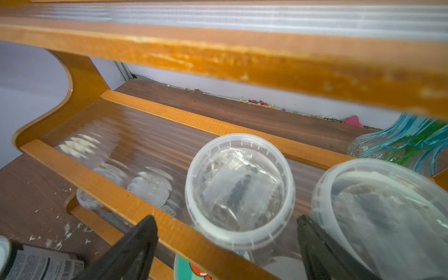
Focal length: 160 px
Exercise: find the lateral displacement from the fingertips to the blue vase. I need it in meters. Tell me briefly.
It comes to 0.264 meters right.
How far do the fingertips need to slide left or right to match up with the white-lidded jar at (240,188) in meters? Tell me briefly.
Maybe 0.009 meters right.
Please estimate how far the blue vase lies ahead of the gripper tips along its pointing axis. I need it in meters. Tell me briefly.
About 0.136 meters.
